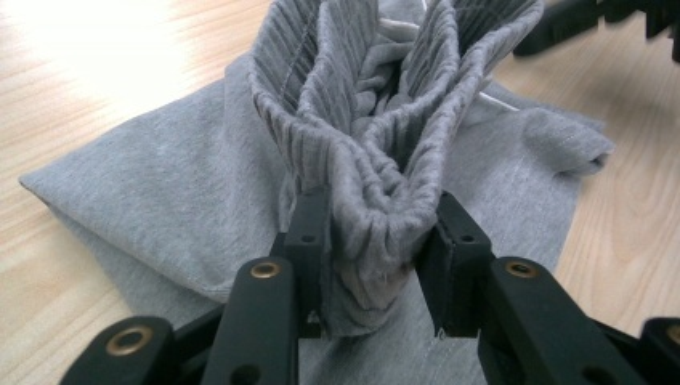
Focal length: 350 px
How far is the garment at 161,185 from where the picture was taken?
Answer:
5.5 in
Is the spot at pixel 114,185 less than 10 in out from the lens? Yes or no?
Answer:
Yes
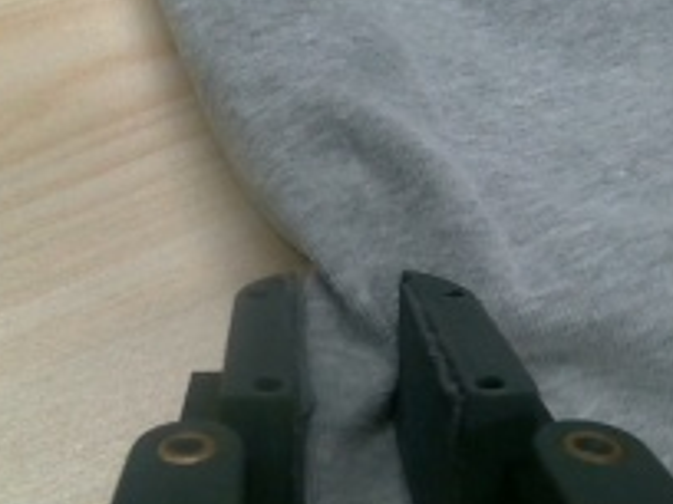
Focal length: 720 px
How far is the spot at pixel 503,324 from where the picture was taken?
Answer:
4.0 in
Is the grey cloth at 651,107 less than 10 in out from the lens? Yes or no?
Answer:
Yes
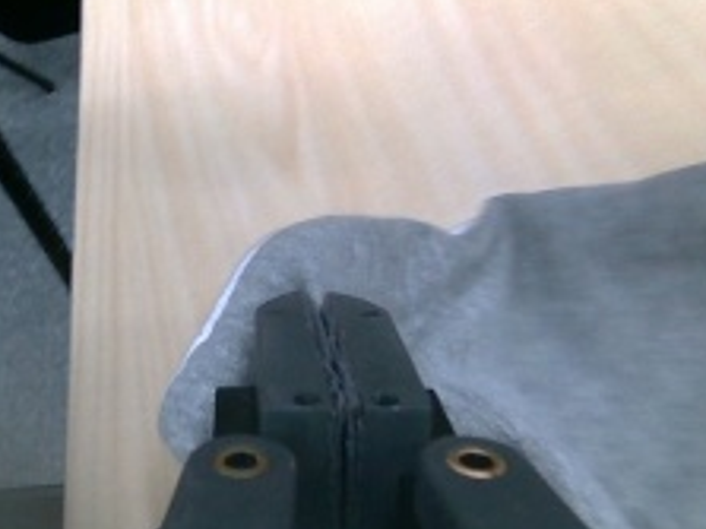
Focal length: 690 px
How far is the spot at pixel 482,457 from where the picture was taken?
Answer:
2.9 in
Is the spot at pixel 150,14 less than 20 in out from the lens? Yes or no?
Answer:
Yes
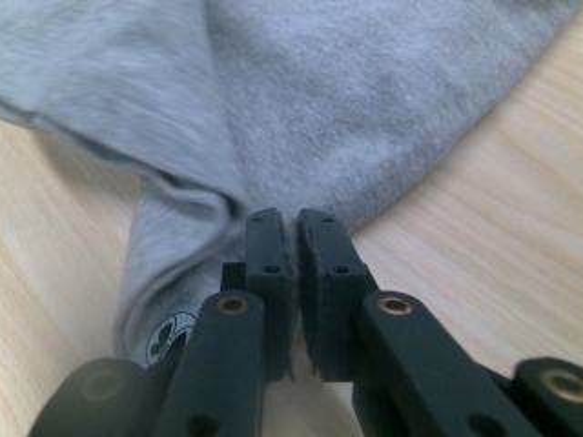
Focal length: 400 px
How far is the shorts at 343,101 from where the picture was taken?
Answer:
5.3 in
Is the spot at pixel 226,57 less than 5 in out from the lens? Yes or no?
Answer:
No
